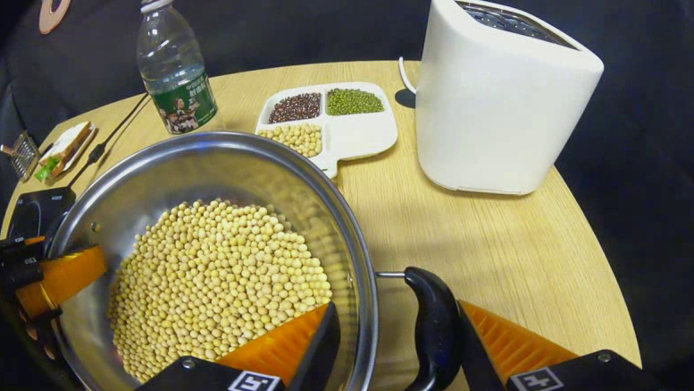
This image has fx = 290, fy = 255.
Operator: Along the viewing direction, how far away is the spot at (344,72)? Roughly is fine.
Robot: The spot at (344,72) sits 43 cm from the camera.
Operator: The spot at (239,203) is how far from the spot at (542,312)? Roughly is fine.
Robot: The estimated distance from the spot at (239,203) to the spot at (542,312) is 26 cm.
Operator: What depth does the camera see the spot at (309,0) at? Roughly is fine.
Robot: The scene depth at the spot at (309,0) is 41 cm.
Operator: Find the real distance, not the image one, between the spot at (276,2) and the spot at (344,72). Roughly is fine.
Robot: distance from the spot at (276,2) to the spot at (344,72) is roughly 21 cm
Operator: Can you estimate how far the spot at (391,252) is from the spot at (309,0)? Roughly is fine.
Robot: Taking depth into account, the spot at (309,0) and the spot at (391,252) are 49 cm apart.
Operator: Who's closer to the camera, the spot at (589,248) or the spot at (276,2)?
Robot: The spot at (589,248) and the spot at (276,2) differ in depth, and the closer of them is the spot at (589,248).
